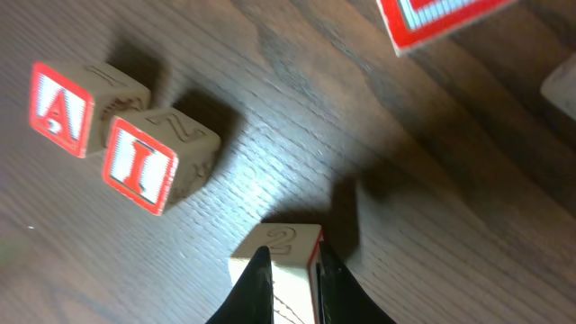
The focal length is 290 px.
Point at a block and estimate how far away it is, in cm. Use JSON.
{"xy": [81, 93], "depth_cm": 10.7}
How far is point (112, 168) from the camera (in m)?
0.11
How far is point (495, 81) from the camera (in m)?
0.09
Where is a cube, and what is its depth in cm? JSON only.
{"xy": [291, 239], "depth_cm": 11.4}
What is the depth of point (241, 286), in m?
0.07
